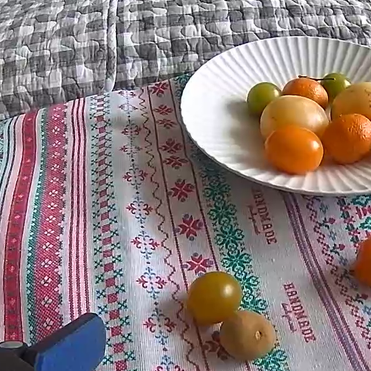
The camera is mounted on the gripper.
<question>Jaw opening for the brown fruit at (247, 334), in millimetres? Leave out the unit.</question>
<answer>27</answer>
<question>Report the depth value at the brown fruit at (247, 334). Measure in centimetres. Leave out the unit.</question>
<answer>21.9</answer>
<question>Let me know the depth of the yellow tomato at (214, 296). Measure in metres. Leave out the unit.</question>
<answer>0.234</answer>
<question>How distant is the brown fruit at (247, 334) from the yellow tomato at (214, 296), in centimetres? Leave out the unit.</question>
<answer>2.9</answer>
